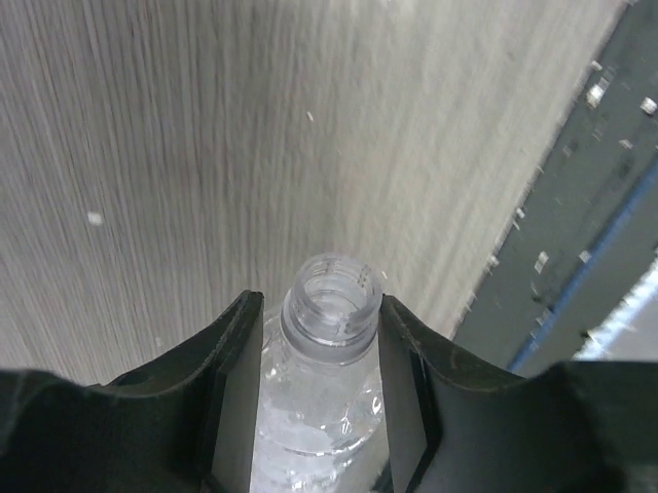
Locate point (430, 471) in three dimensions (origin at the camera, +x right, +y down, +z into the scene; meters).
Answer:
(0.019, 0.042, 0.074)

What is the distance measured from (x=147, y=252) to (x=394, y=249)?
4.51 inches

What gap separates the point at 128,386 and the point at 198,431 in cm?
1.5

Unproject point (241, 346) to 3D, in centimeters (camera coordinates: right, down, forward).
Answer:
(-2.1, 2.3, 9.6)

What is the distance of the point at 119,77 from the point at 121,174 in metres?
0.036

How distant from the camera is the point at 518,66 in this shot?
0.151m

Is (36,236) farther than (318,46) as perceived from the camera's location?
Yes

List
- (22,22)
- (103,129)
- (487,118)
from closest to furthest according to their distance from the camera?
(22,22), (103,129), (487,118)

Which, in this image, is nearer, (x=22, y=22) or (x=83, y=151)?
(x=22, y=22)

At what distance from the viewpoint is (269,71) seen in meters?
0.139

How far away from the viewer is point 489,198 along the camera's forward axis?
190 millimetres

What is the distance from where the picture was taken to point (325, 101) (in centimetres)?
14.8

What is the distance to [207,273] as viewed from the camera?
0.191 m

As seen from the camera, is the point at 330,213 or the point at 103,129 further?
the point at 330,213

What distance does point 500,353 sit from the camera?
27.6 centimetres

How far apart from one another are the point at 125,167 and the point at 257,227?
5.7 cm

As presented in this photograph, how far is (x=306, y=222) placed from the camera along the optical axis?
0.595ft

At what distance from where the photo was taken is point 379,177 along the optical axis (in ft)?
0.566

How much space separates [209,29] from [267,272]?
0.353 ft

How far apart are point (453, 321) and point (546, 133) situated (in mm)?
121

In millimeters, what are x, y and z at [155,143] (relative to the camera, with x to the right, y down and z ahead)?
(-64, -39, 148)

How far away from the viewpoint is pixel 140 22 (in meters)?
0.123

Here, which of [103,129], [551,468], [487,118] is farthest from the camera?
[487,118]
